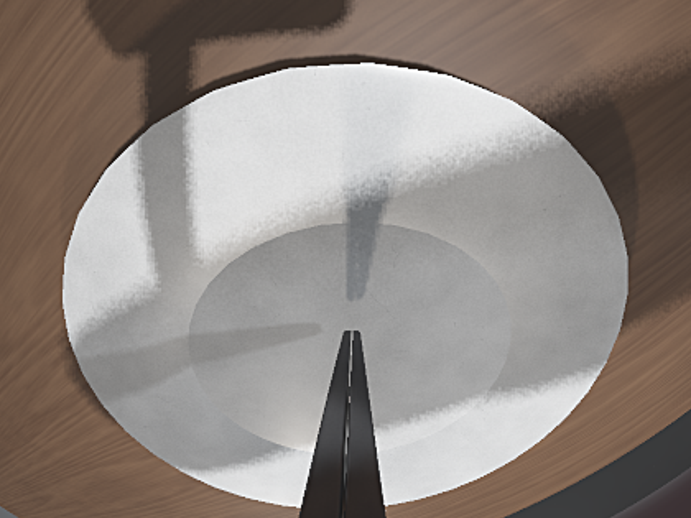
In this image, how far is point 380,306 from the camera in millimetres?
145

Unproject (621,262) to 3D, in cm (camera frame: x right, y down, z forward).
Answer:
(10.1, 0.3, 12.8)

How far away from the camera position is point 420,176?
11.3 cm

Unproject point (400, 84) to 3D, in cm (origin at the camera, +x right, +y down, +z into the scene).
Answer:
(1.3, -4.3, 9.5)

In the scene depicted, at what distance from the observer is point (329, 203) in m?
0.120

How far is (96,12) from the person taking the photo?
0.298ft

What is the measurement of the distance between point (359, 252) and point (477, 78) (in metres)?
0.066

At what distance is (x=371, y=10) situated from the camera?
97mm

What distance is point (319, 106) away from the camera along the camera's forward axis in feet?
0.323

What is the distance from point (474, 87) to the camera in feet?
0.314

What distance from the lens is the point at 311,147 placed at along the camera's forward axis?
106 mm
